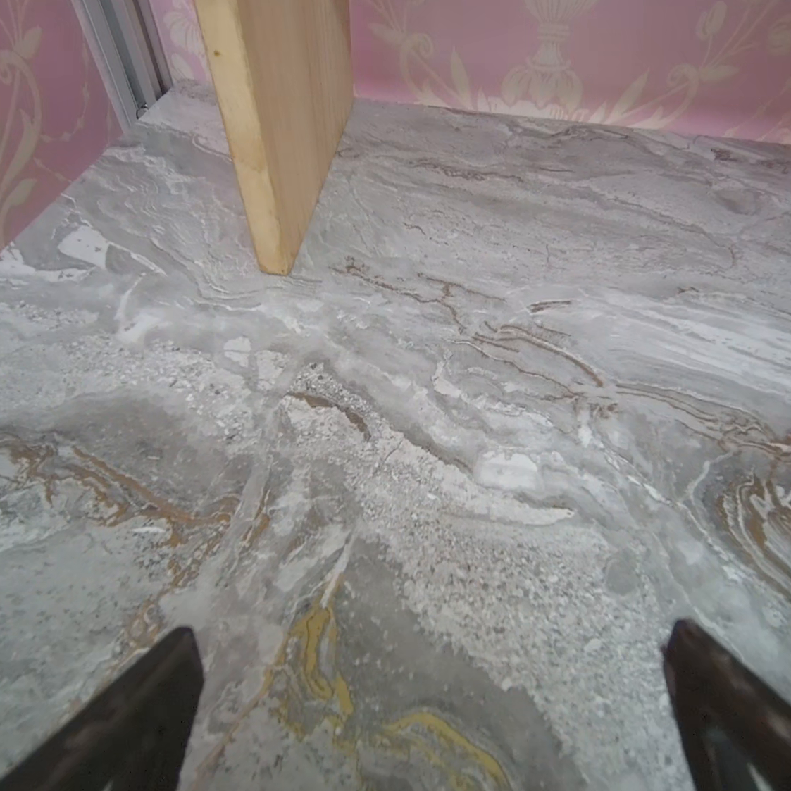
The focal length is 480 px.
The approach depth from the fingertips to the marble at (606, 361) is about 13.4 centimeters.
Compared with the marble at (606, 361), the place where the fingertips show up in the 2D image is lower.
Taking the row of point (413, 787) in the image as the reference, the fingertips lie above it.
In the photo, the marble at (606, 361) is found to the right of the gripper.
